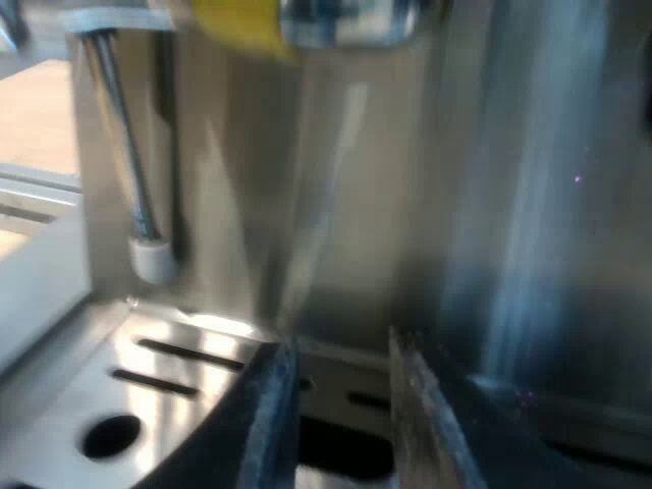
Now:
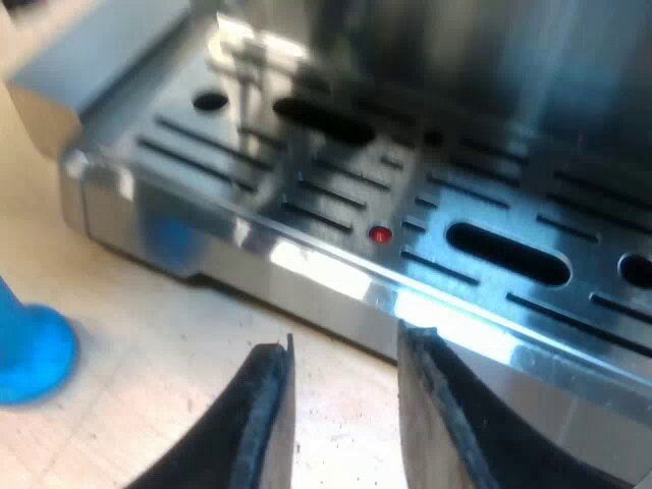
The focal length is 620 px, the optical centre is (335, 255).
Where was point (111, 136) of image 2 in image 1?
out of view
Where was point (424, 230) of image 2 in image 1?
out of view
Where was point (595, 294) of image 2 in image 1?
out of view
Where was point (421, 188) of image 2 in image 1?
out of view
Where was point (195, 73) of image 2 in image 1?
[87, 392]
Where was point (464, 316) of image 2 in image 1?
out of view
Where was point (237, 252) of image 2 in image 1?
out of view
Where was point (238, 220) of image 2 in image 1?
out of view
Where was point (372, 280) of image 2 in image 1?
out of view
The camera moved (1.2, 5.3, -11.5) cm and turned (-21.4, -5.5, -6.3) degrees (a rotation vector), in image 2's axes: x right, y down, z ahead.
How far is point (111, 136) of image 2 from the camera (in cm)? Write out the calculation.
Same point in image 1: out of view, so can't triangulate
Depth ≈ 31.0 cm
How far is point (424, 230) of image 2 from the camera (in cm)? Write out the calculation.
Same point in image 1: out of view, so can't triangulate
Depth ≈ 28.3 cm
